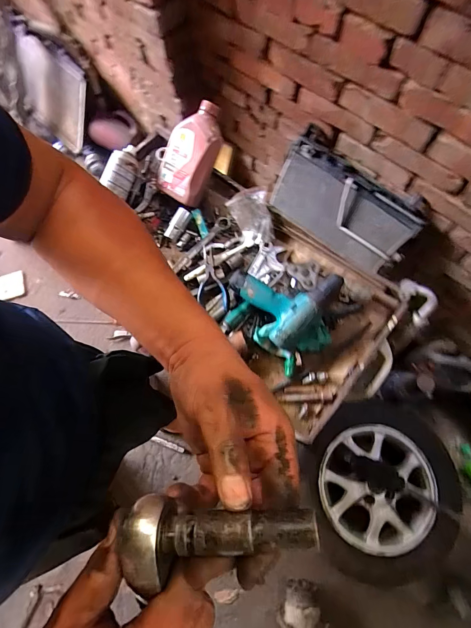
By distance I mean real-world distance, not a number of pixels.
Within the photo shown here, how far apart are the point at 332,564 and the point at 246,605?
34.2 cm

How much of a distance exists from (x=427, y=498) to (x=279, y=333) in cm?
85.7

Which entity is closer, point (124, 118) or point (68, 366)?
point (68, 366)

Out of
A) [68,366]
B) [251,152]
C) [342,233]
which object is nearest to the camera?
[68,366]

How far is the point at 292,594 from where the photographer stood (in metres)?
1.078

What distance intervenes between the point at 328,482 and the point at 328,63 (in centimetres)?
120.9

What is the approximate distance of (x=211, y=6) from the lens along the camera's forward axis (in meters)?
0.888

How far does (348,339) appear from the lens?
0.703 metres

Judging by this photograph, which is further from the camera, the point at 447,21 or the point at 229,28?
the point at 229,28

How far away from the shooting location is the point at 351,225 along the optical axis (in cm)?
101.0

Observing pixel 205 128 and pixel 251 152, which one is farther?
pixel 251 152

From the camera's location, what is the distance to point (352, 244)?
1036 millimetres

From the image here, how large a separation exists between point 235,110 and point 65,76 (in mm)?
1073

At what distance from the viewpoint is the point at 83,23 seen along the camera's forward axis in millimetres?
1353

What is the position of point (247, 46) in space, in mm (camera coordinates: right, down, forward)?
(33, -737, 901)

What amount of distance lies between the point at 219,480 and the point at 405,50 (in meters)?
0.854

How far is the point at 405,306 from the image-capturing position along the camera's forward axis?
2.116 ft

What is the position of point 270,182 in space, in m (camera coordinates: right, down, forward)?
(0.141, -0.533, 1.321)

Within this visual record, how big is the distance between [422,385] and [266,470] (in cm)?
101.2

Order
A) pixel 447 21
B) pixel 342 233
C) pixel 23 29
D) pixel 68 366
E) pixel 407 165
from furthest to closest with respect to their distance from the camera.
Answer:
pixel 23 29 > pixel 342 233 > pixel 407 165 > pixel 447 21 > pixel 68 366

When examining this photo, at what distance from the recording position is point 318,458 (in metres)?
1.142

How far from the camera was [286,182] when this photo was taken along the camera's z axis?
108.1cm

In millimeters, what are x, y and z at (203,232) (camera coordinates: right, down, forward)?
(-79, -200, 798)
